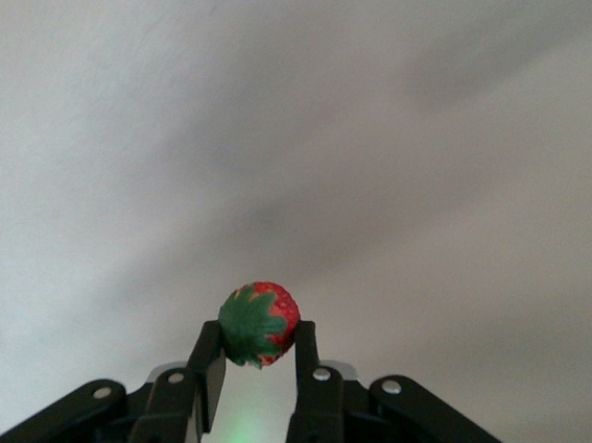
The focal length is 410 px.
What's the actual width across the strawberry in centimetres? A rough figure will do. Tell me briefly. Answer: The strawberry has a width of 3 centimetres.
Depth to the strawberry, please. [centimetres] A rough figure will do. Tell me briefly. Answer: The camera sees the strawberry at a depth of 15 centimetres.
